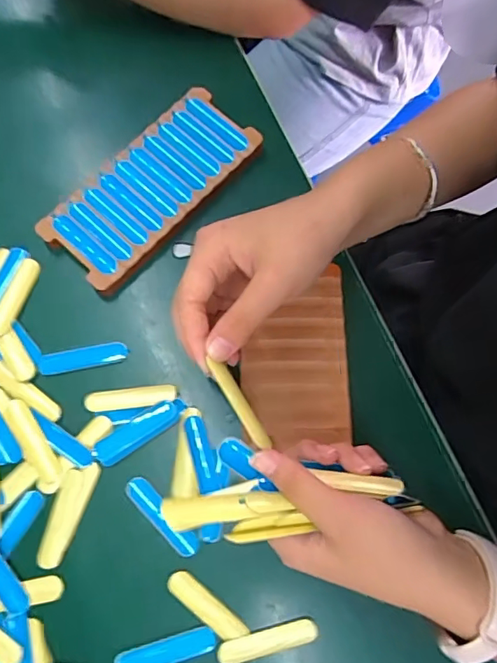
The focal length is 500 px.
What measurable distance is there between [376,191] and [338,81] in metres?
0.397

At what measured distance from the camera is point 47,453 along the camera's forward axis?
348mm

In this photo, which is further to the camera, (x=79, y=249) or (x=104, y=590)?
(x=79, y=249)

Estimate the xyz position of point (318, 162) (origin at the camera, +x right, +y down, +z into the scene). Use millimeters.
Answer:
(98, -236, 700)

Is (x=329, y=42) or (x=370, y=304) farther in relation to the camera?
(x=329, y=42)

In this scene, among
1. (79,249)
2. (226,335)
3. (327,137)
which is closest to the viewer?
(226,335)

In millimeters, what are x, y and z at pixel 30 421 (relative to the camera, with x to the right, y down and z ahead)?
(-153, 63, 353)

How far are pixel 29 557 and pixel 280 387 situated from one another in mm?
200

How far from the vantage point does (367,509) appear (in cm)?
25.8

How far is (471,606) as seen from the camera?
0.815 feet

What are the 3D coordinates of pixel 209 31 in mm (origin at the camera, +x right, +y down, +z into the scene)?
(-34, -260, 435)

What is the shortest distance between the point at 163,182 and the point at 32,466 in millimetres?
227

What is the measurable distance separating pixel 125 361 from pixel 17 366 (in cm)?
7.6

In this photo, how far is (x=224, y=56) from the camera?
437 mm

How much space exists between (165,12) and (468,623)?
0.484m

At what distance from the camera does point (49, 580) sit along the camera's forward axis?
329 mm

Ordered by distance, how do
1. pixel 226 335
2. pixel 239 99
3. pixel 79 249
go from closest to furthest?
pixel 226 335 < pixel 79 249 < pixel 239 99

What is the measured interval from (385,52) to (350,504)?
1.888 feet

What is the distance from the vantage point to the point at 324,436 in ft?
1.124

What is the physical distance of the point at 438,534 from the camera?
10.70 inches

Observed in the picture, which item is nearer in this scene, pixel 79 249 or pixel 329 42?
pixel 79 249

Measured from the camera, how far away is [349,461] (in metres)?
0.285

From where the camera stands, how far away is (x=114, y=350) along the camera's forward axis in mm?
367
